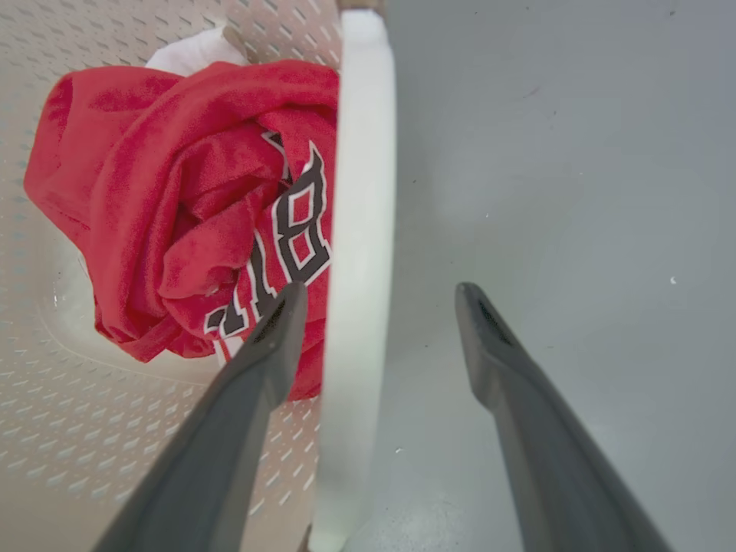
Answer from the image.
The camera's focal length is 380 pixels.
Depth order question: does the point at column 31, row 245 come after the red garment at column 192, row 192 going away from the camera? yep
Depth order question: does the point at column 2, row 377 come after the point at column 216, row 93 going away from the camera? yep
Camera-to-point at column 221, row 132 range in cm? approximately 17.5 cm
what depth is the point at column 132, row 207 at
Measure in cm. approximately 17.1 cm
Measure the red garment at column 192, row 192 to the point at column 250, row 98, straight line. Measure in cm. approximately 5.0 cm
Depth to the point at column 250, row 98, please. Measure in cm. approximately 17.0 cm
